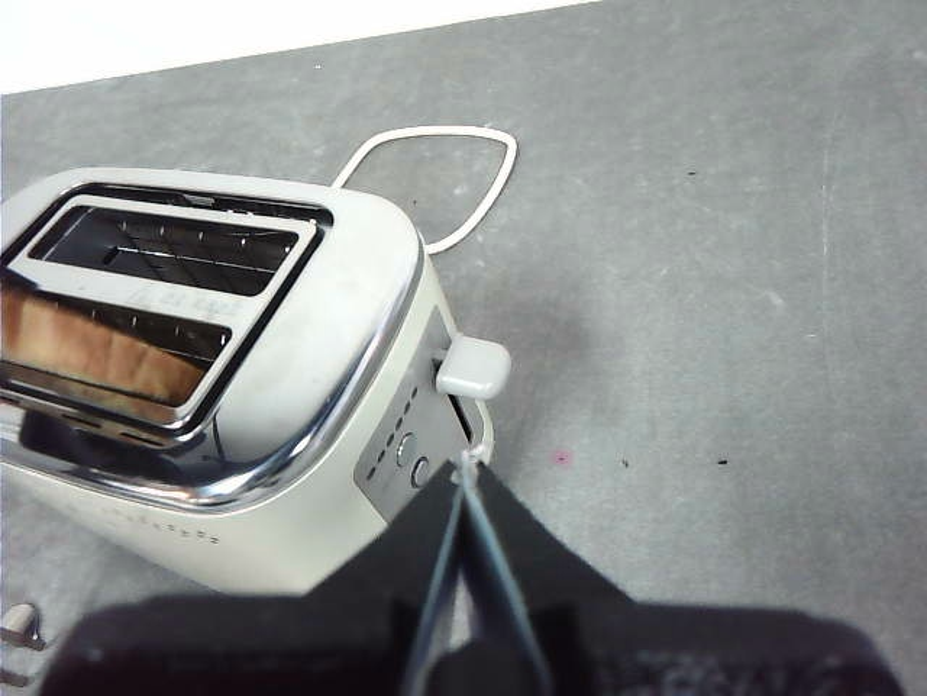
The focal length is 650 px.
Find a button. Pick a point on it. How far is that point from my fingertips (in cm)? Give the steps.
Where the fingertips would meet: pixel (474, 472), depth ≈ 13.4 cm
Button: pixel (475, 366), depth ≈ 28.1 cm
Ahead = object depth − fingertip depth = 28.1 − 13.4 = 14.7 cm
Right of the fingertips ≈ 0.0 cm
Down from the fingertips ≈ -1.7 cm
Total distance = √(ahead² + right² + down²) = √(14.7² + 0.0² + (-1.7)²) = 14.8 cm
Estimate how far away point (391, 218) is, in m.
0.275
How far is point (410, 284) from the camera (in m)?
0.255
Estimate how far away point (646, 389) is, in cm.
40.4
